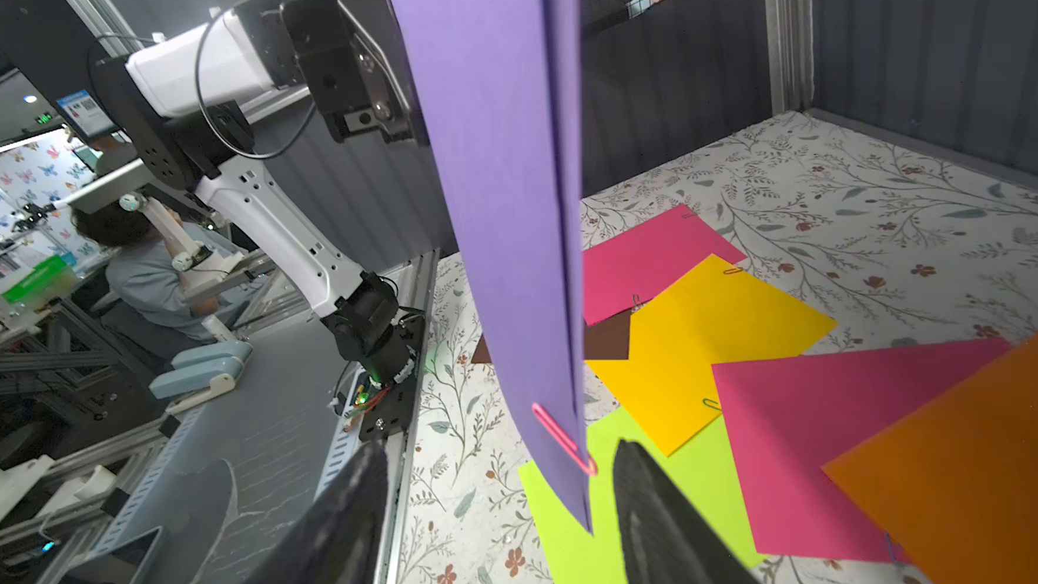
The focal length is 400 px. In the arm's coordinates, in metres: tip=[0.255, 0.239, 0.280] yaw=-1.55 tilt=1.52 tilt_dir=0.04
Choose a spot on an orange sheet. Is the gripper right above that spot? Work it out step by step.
Orange sheet: at (970, 477)
Spot straight below the gripper: below the image
Gap right in the image ≈ 0.224 m
Gap up in the image ≈ 0.097 m
Image right, in the arm's axes = (cos(yaw), sin(yaw)) = (cos(-1.55), sin(-1.55)) = (0.021, -1.000)
Image up, in the arm's axes = (-sin(yaw), cos(yaw)) = (1.000, 0.021)
Move = gap right × image right + gap up × image up = 0.224 × (0.021, -1.000) + 0.097 × (1.000, 0.021) = (0.102, -0.222) m
Target = tip + move = (0.255, 0.239) + (0.102, -0.222) = (0.357, 0.017) m
Distance to move = √(0.102² + (-0.222)²) = 0.244 m
Lined up (within 0.02 m)? 0.244 ≥ 0.02, so no
